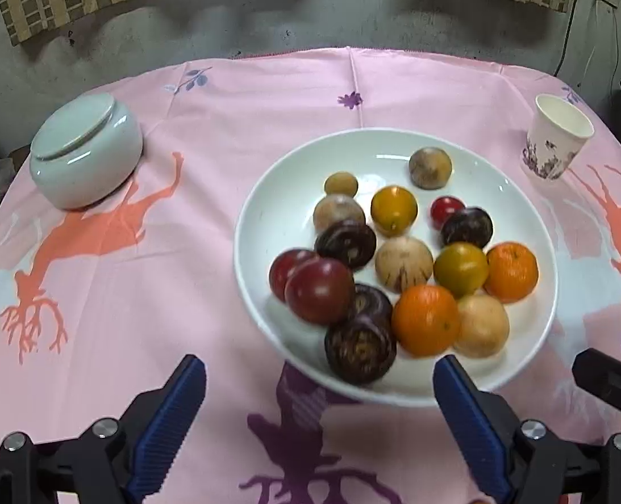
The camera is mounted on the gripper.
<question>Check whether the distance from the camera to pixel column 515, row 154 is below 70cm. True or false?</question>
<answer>True.</answer>
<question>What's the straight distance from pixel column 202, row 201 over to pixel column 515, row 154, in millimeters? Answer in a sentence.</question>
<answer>The 3D distance between pixel column 202, row 201 and pixel column 515, row 154 comes to 347mm.</answer>
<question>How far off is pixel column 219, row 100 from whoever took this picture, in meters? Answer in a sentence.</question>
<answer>In camera coordinates, pixel column 219, row 100 has a depth of 0.404m.</answer>
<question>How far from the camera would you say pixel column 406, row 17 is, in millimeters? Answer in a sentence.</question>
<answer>Pixel column 406, row 17 is at a depth of 778mm.</answer>
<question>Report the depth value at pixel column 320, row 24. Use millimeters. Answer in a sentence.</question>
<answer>Pixel column 320, row 24 has a depth from the camera of 802mm.</answer>
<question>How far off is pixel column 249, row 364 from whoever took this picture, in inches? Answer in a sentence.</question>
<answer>Pixel column 249, row 364 lies at roughly 9.1in from the camera.</answer>
